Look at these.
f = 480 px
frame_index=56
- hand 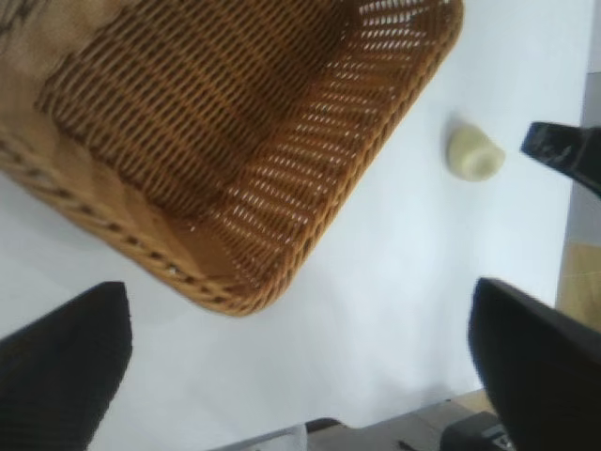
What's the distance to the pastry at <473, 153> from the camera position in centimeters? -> approximately 49.0 cm
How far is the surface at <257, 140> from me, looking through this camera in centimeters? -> approximately 34.2 cm
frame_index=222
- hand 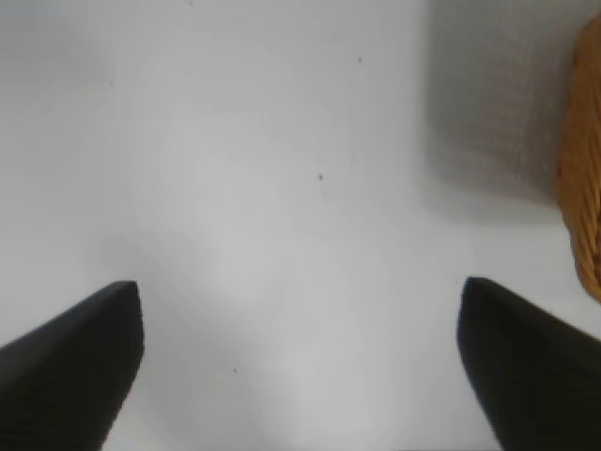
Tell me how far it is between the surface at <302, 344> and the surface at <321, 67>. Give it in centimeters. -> approximately 19.5 cm
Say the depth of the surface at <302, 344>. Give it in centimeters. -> approximately 35.7 cm
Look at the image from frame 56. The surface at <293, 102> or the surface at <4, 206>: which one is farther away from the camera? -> the surface at <293, 102>
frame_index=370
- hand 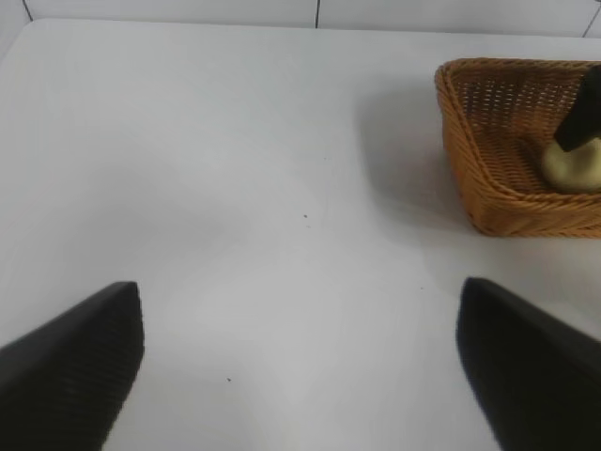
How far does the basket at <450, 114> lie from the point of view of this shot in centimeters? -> approximately 45.1 cm
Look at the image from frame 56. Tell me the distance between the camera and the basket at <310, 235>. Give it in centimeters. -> approximately 27.9 cm
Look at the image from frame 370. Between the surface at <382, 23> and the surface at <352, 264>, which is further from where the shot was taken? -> the surface at <382, 23>
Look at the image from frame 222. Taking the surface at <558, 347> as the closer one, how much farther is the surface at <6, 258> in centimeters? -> approximately 25.2 cm
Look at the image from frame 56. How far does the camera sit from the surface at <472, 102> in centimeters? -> approximately 51.7 cm
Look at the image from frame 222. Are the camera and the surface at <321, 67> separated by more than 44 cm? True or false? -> false
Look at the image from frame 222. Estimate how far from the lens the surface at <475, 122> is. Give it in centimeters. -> approximately 32.2 cm
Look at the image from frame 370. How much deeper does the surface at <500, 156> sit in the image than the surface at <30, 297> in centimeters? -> approximately 11.2 cm
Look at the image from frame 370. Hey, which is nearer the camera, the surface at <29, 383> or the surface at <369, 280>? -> the surface at <29, 383>
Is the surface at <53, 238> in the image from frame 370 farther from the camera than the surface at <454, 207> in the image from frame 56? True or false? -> false
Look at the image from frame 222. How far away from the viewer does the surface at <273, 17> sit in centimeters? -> approximately 30.4 cm
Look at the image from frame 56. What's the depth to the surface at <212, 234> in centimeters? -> approximately 31.1 cm
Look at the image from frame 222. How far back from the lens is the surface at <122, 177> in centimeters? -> approximately 32.6 cm
